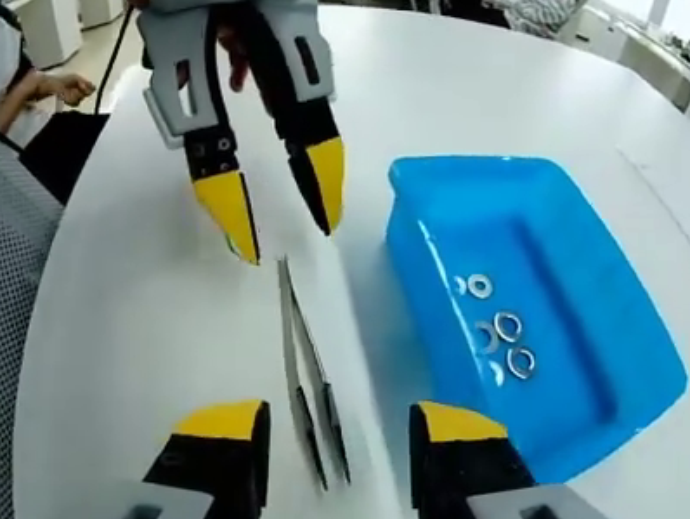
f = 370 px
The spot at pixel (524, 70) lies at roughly 46.5 cm from the camera.
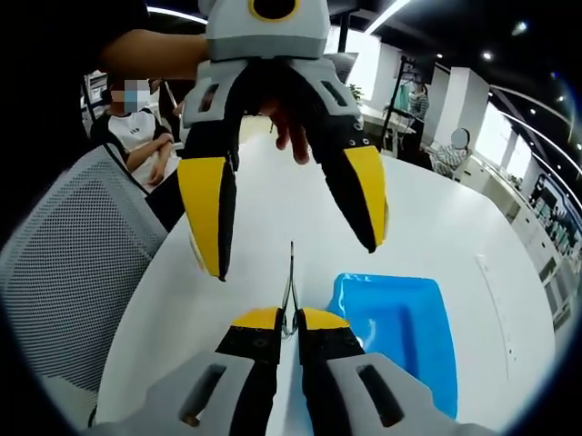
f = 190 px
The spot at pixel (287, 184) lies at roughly 36.2 cm from the camera.
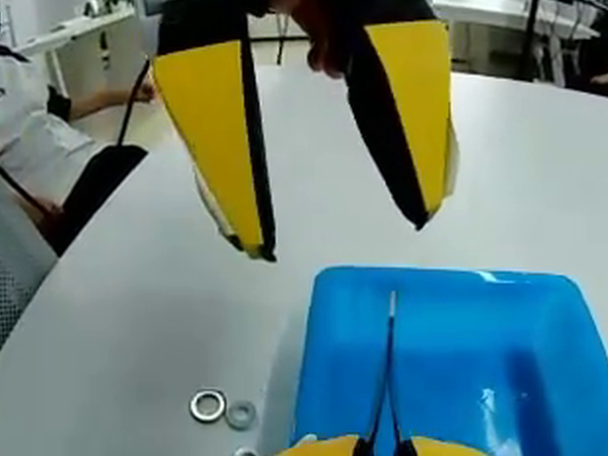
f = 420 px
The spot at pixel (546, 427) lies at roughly 15.1 cm from the camera.
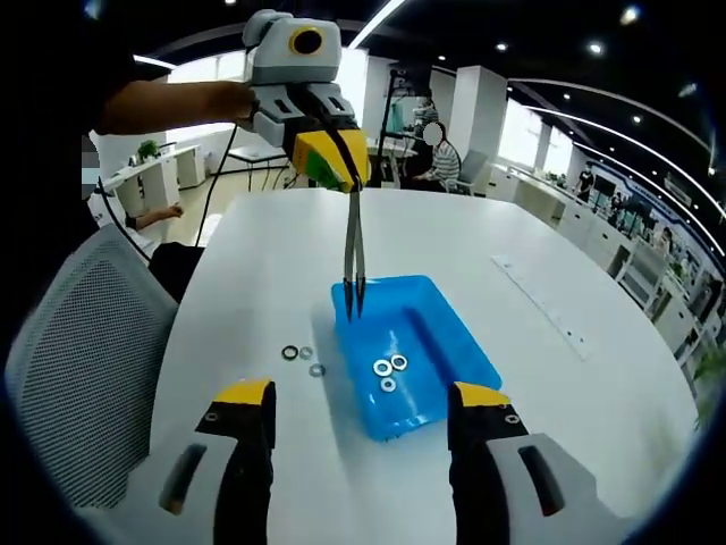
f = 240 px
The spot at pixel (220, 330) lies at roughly 24.8 cm from the camera.
